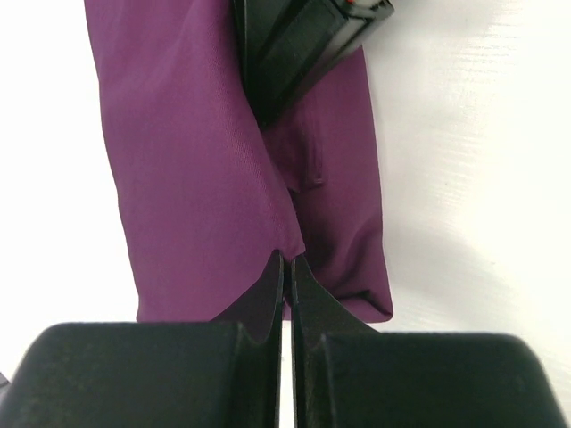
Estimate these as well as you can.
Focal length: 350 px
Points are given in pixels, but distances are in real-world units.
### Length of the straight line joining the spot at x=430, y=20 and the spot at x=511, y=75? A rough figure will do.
Around 0.05 metres.

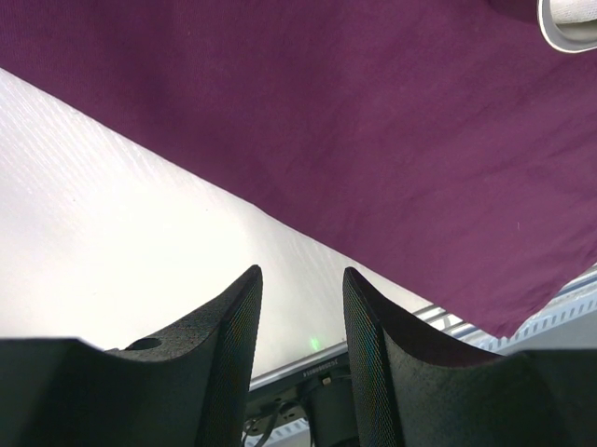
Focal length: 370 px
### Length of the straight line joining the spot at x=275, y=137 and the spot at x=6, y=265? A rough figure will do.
Around 0.16 metres.

